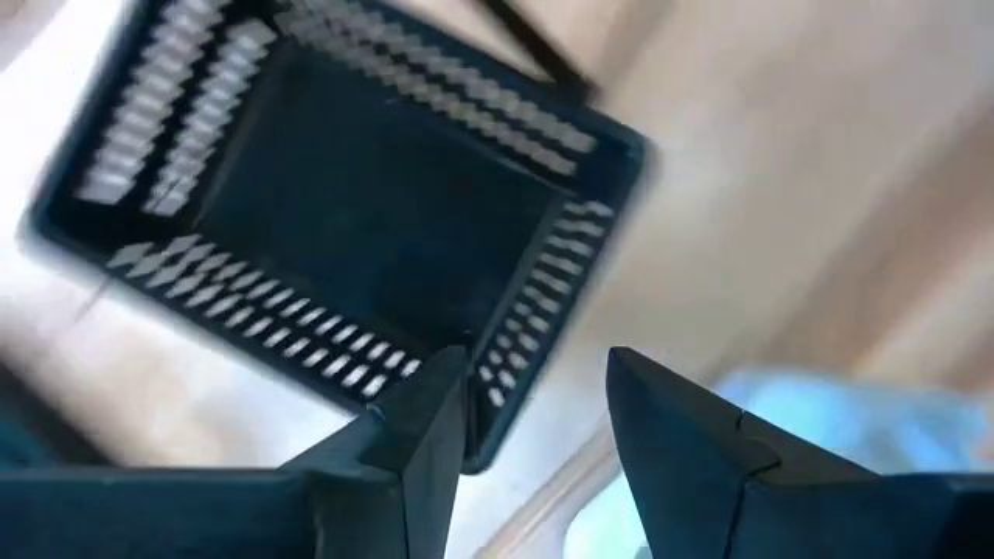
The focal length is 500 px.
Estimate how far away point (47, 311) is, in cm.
20.2
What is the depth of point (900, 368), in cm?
20.6
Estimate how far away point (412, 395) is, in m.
0.08
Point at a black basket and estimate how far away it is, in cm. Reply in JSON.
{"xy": [330, 180], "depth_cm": 19.8}
